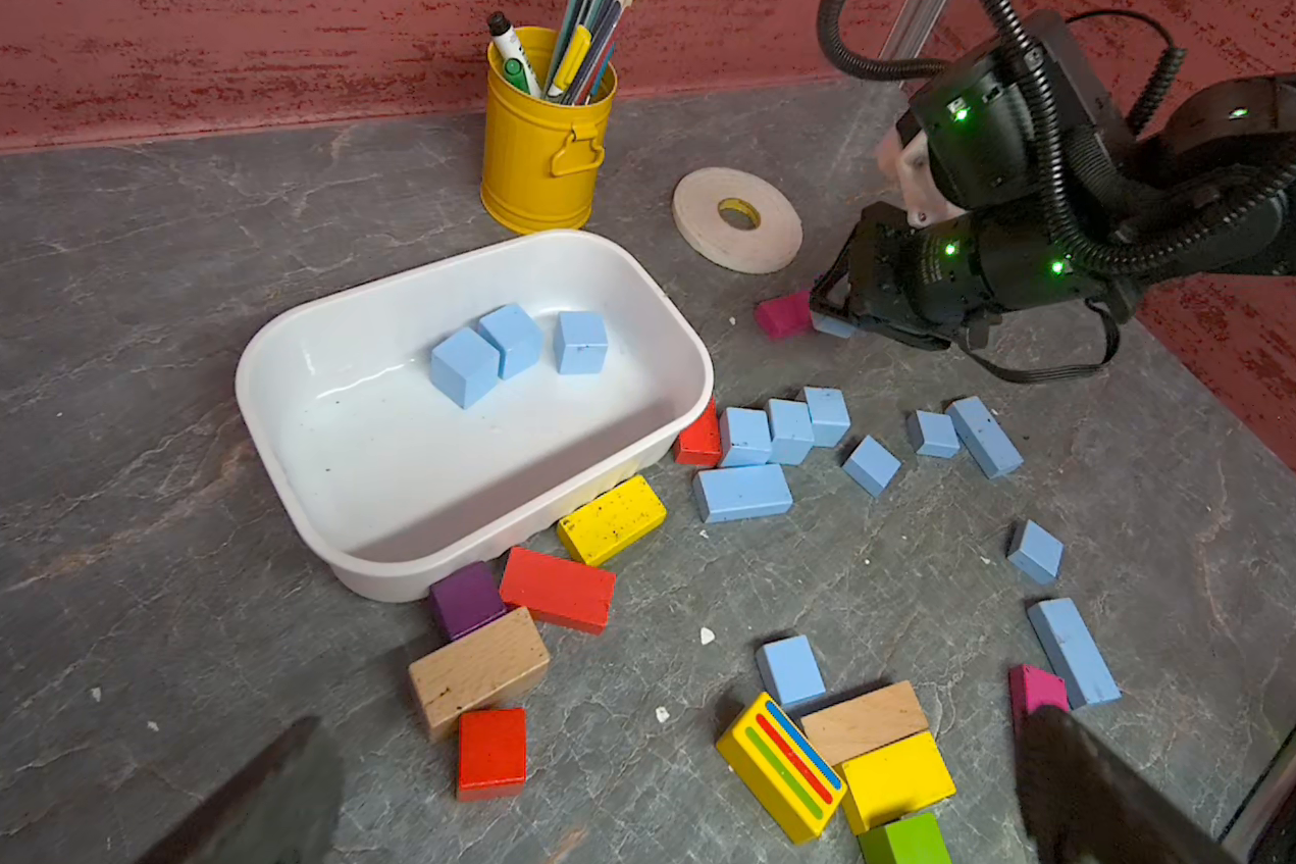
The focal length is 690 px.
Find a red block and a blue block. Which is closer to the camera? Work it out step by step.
Red block: at (568, 592), depth ~ 37.5 cm
Blue block: at (1078, 663), depth ~ 43.5 cm
Comparison: 37.5 < 43.5
Closer to the camera: red block
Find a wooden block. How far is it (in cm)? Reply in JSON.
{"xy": [486, 668], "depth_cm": 32.7}
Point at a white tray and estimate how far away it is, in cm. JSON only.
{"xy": [418, 485], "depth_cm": 40.0}
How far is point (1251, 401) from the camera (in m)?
0.69
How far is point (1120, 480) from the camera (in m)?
0.57
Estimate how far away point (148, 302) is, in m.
0.42
